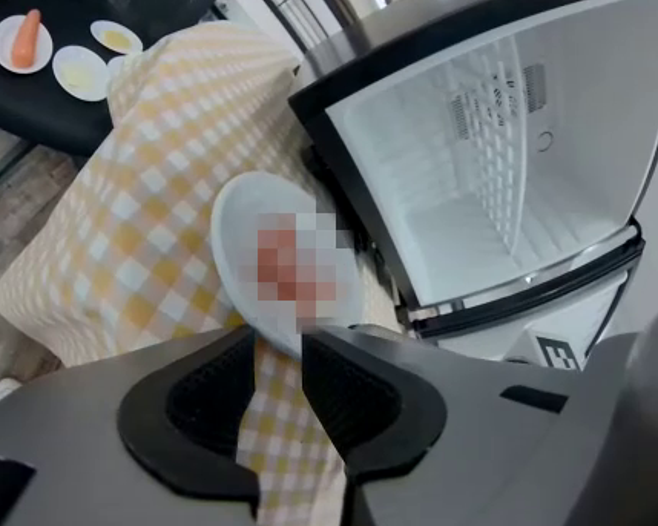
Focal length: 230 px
I wonder if point [117, 180] is further away from the camera than point [218, 134]. Answer yes or no.
No.
between point [220, 180] and point [200, 324] which is further from camera
Answer in a sentence.
Between point [220, 180] and point [200, 324], the more distant from the lens is point [220, 180].
Tell me: point [218, 83] or point [103, 178], which is nearer the camera? Answer in a sentence.
Point [218, 83] and point [103, 178] differ in depth, and the closer of them is point [103, 178].
How far is point [123, 338] from me, looking through this camera? Answer in a sentence.
Point [123, 338] lies at roughly 6.6 centimeters from the camera.
